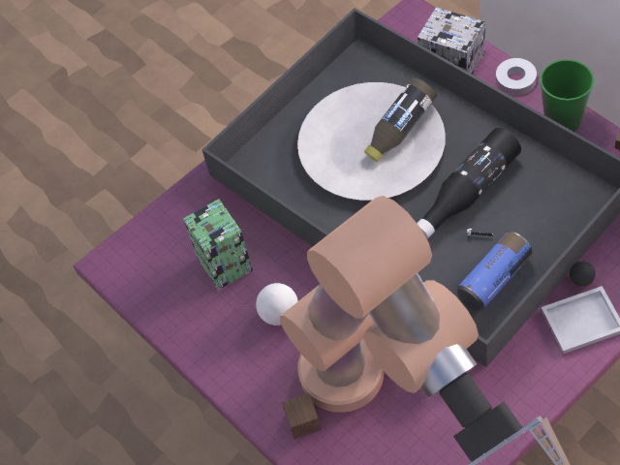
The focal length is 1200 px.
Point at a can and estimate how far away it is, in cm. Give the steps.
Position in the image: (494, 270)
Endpoints: (483, 260), (507, 282)
Apparent span = √((507 − 483)² + (282 − 260)²) = 33 px
Physical span ≈ 5.1 cm
Depth = focal length × physical span / apparent span = 1200 × 5.1 / 33 = 185.5 cm
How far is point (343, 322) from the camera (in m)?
1.553
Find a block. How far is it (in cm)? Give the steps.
Position in the image: (301, 416)
Endpoints: (295, 398), (308, 434)
Apparent span = √((308 − 295)² + (434 − 398)²) = 38 px
Physical span ≈ 5.7 cm
Depth = focal length × physical span / apparent span = 1200 × 5.7 / 38 = 180.0 cm
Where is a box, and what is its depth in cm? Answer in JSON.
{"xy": [218, 244], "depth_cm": 186.8}
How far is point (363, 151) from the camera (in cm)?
207.3
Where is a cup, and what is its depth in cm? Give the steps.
Position in the image: (566, 85)
Endpoints: (553, 119), (573, 60)
Apparent span = √((573 − 553)² + (119 − 60)²) = 62 px
Physical span ≈ 10.3 cm
Depth = focal length × physical span / apparent span = 1200 × 10.3 / 62 = 199.4 cm
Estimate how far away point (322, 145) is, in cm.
208.5
